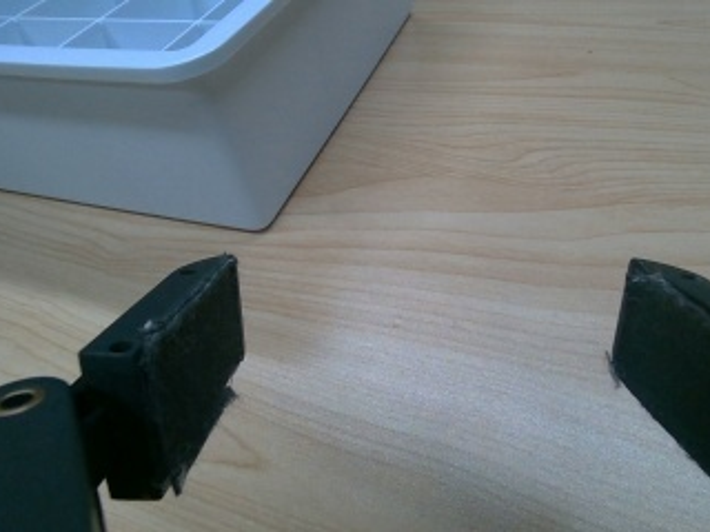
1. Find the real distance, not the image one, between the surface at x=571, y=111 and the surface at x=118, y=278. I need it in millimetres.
218mm
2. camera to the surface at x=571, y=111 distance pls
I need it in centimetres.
22.7cm
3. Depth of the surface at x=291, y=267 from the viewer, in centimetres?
19.2cm
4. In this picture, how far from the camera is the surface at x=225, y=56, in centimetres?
15.0cm
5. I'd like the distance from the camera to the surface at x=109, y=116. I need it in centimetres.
17.8cm
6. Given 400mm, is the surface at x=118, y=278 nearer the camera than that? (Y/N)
Y
